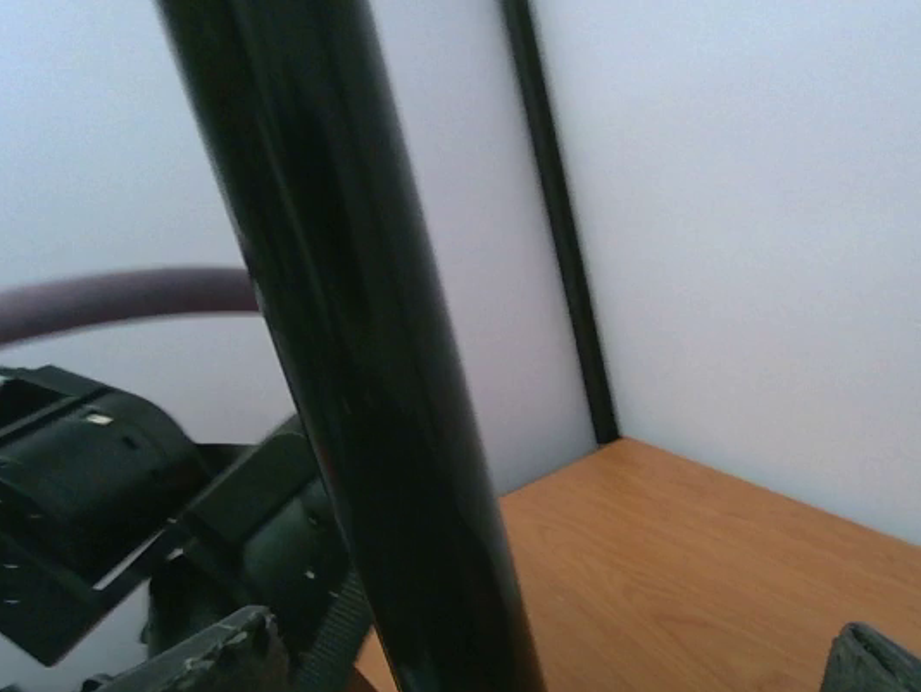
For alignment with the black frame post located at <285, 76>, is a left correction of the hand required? Yes
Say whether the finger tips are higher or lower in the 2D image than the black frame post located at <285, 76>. Lower
